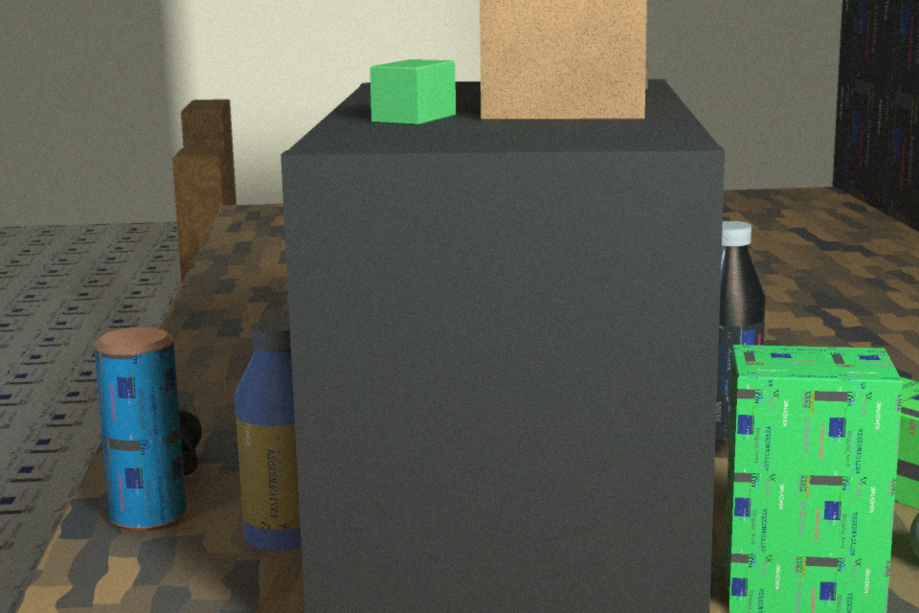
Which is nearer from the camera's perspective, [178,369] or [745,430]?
[745,430]

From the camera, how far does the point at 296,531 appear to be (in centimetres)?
91.9

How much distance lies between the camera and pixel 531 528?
74.9 centimetres

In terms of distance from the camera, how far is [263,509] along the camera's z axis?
915 mm

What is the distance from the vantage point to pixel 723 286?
1.035 m

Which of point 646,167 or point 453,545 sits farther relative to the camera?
point 453,545

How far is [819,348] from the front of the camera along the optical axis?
83.6cm

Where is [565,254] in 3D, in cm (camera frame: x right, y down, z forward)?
(5.4, -2.7, 70.8)

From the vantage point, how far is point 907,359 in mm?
1297

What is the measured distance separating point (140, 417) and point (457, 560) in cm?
28.2

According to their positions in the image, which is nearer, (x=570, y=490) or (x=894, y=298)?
(x=570, y=490)

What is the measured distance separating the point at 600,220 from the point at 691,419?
11.8 centimetres

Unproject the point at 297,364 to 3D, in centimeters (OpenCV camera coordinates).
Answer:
(-8.6, 3.1, 73.2)

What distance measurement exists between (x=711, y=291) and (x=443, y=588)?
22.1 cm

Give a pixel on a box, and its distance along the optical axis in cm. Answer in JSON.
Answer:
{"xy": [811, 479], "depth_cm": 79.6}

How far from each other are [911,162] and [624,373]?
4.110 ft

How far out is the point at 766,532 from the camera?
808 millimetres

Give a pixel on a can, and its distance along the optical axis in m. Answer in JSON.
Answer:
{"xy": [141, 428], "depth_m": 0.932}

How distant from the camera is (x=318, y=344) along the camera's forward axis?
0.728m
